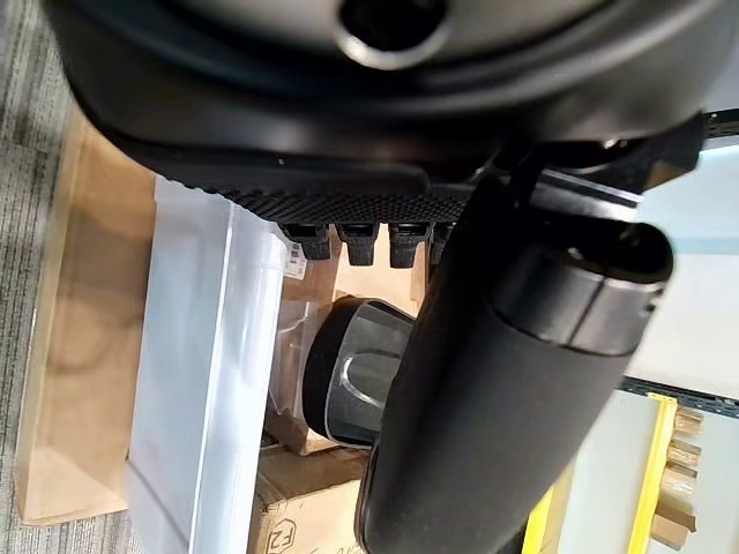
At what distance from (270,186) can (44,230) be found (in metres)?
0.592

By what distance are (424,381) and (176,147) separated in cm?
6.4

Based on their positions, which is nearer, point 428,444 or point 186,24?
point 186,24

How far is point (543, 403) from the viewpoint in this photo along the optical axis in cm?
6.4

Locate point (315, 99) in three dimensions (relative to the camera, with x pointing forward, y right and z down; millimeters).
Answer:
(51, -10, -28)

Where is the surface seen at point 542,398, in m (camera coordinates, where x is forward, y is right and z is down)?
(0.063, 0.028, 0.020)

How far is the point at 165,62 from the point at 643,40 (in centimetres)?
6.0

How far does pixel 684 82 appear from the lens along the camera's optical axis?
0.044 m

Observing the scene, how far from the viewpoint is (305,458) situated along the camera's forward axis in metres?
0.334

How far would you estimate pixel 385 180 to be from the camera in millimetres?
65

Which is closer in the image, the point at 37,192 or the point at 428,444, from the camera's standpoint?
the point at 428,444

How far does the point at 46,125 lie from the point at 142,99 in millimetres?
601

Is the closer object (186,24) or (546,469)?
(186,24)

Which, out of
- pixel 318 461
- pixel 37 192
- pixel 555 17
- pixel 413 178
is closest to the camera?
pixel 555 17

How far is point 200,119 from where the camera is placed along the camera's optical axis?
0.055m

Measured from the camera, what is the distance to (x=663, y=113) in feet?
0.158

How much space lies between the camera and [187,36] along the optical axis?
4.4cm

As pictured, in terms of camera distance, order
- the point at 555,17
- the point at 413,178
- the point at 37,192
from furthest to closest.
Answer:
the point at 37,192 → the point at 413,178 → the point at 555,17

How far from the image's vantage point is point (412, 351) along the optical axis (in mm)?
77

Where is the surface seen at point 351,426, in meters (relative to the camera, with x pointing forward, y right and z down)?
(0.342, -0.035, 0.133)

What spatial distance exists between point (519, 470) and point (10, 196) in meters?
0.643

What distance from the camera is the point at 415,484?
81 millimetres
